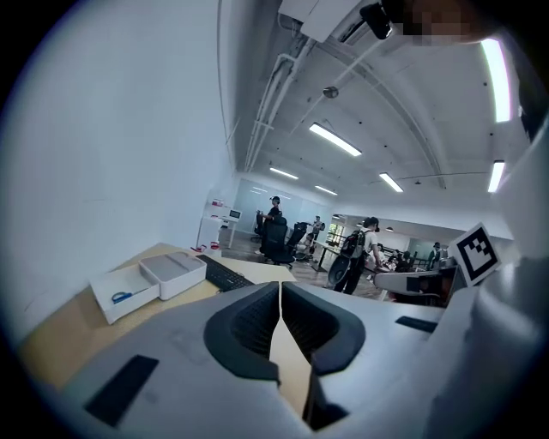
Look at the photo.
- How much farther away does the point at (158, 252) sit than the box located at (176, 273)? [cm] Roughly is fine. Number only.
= 19
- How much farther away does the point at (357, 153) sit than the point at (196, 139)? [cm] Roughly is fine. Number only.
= 124
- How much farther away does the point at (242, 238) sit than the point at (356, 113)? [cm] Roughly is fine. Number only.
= 230
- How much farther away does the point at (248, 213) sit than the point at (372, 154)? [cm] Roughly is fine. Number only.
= 212
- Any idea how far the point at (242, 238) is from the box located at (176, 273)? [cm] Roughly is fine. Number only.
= 392
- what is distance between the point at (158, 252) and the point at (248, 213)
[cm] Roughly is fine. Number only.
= 444
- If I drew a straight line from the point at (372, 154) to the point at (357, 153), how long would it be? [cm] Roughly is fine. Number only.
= 142
